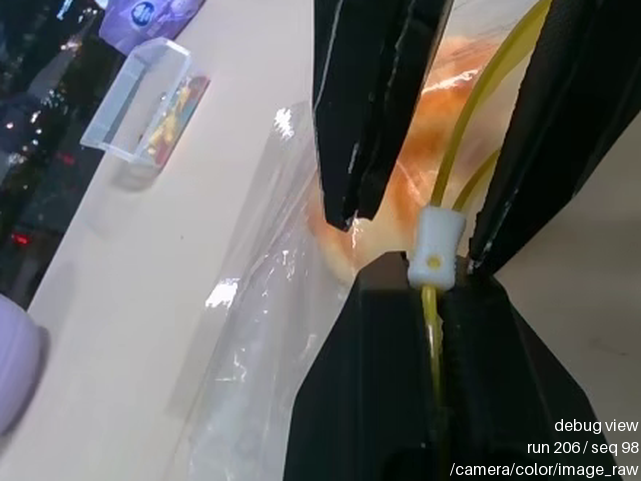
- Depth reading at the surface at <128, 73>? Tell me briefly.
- Maybe 51.0 centimeters.
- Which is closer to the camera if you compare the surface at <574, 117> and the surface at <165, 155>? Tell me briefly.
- The surface at <574, 117> is in front.
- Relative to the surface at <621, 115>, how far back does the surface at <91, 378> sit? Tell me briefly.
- By about 32.4 centimeters.
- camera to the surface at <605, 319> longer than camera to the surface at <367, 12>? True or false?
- true
